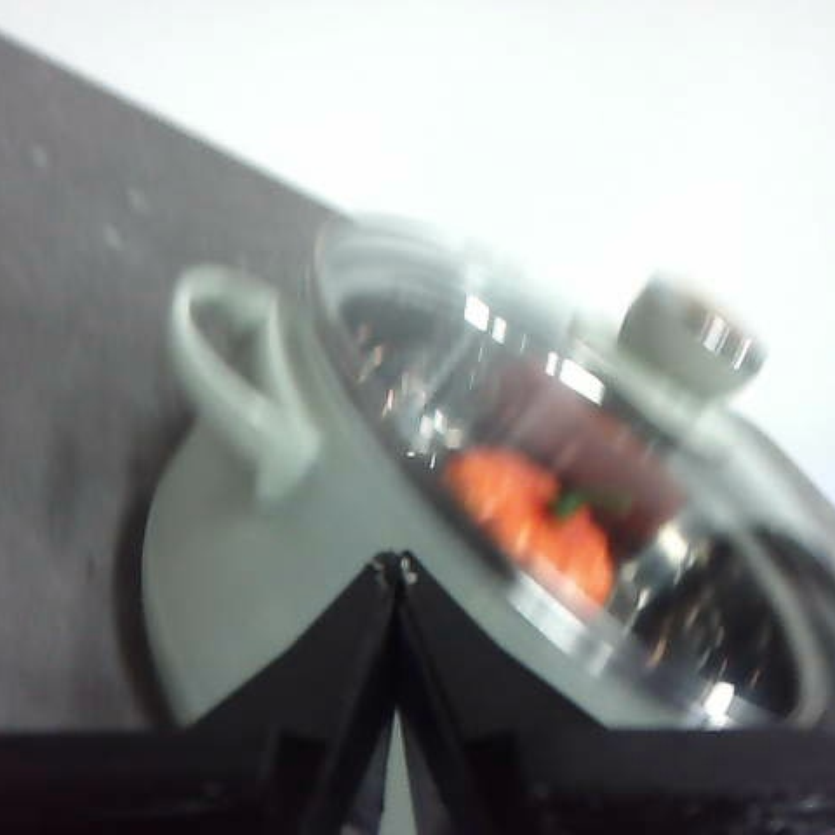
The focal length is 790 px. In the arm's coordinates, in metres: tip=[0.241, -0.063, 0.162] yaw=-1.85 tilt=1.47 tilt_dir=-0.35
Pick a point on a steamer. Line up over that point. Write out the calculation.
Steamer: at (261, 576)
Spot straight below the gripper: below the picture
Error right in the picture ≈ -0.001 m
Error up in the picture ≈ 0.072 m
Picture right, in the arm's axes = (cos(yaw), sin(yaw)) = (cos(-1.85), sin(-1.85)) = (-0.276, -0.961)
Picture up, in the arm's axes = (-sin(yaw), cos(yaw)) = (0.961, -0.276)
Move = error right × picture right + error up × picture up = -0.001 × (-0.276, -0.961) + 0.072 × (0.961, -0.276) = (0.069, -0.019) m
Target = tip + move = (0.241, -0.063) + (0.069, -0.019) = (0.310, -0.082) m
Length of the move = √(0.069² + (-0.019)²) = 0.072 m
Lined up before moving (within 0.02 m)? 0.072 ≥ 0.02, so no
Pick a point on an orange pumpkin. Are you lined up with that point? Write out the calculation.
Orange pumpkin: at (529, 512)
Spot straight below the gripper: below the picture
Error right in the picture ≈ 0.090 m
Error up in the picture ≈ 0.146 m
Picture right, in the arm's axes = (cos(yaw), sin(yaw)) = (cos(-1.85), sin(-1.85)) = (-0.276, -0.961)
Picture up, in the arm's axes = (-sin(yaw), cos(yaw)) = (0.961, -0.276)
Move = error right × picture right + error up × picture up = 0.090 × (-0.276, -0.961) + 0.146 × (0.961, -0.276) = (0.115, -0.127) m
Target = tip + move = (0.241, -0.063) + (0.115, -0.127) = (0.356, -0.190) m
Length of the move = √(0.115² + (-0.127)²) = 0.171 m
Lined up (within 0.02 m)? 0.171 ≥ 0.02, so no
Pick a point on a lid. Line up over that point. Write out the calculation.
Lid: at (590, 472)
Spot straight below the gripper: below the picture
Error right in the picture ≈ 0.122 m
Error up in the picture ≈ 0.185 m
Picture right, in the arm's axes = (cos(yaw), sin(yaw)) = (cos(-1.85), sin(-1.85)) = (-0.276, -0.961)
Picture up, in the arm's axes = (-sin(yaw), cos(yaw)) = (0.961, -0.276)
Move = error right × picture right + error up × picture up = 0.122 × (-0.276, -0.961) + 0.185 × (0.961, -0.276) = (0.144, -0.168) m
Target = tip + move = (0.241, -0.063) + (0.144, -0.168) = (0.385, -0.231) m
Length of the move = √(0.144² + (-0.168)²) = 0.221 m
Lined up before moving (within 0.02 m)? 0.221 ≥ 0.02, so no
